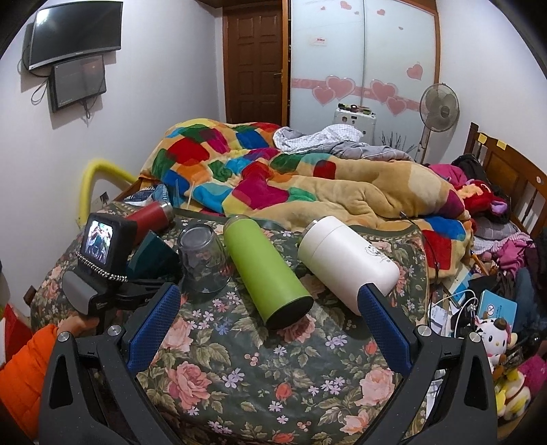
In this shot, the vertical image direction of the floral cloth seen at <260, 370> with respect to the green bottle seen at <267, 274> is down.
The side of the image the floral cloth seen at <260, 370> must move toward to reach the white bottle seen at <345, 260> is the right.
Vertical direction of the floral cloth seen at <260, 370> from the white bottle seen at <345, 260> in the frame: down
